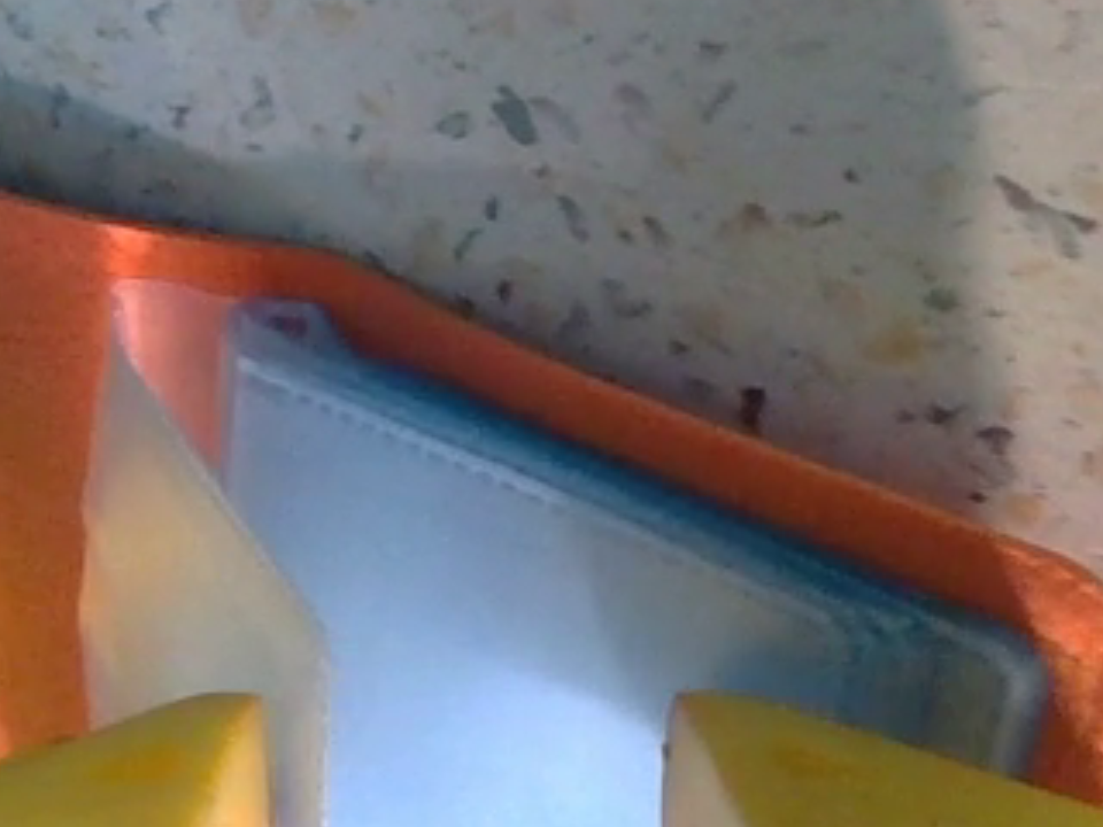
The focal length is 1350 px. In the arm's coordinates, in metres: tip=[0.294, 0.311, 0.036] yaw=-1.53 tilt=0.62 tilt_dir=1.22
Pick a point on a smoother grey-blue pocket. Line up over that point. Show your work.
Smoother grey-blue pocket: pixel (511, 697)
Going straight down, the gripper lands at: (564, 672)
Error right in the picture: about -0.005 m
Error up in the picture: about -0.004 m
Picture right, in the arm's axes = (cos(yaw), sin(yaw)) = (cos(-1.53), sin(-1.53)) = (0.041, -0.999)
Picture up, in the arm's axes = (-sin(yaw), cos(yaw)) = (0.999, 0.041)
Move = error right * picture right + error up * picture up = -0.005 * (0.041, -0.999) + (-0.004) * (0.999, 0.041) = (-0.004, 0.005) m
New position = tip + move = (0.294, 0.311) + (-0.004, 0.005) = (0.290, 0.316) m
Length of the move = sqrt((-0.004)^2 + 0.005^2) = 0.006 m
Lined up already (within 0.02 m)? 0.006 < 0.02, so yes
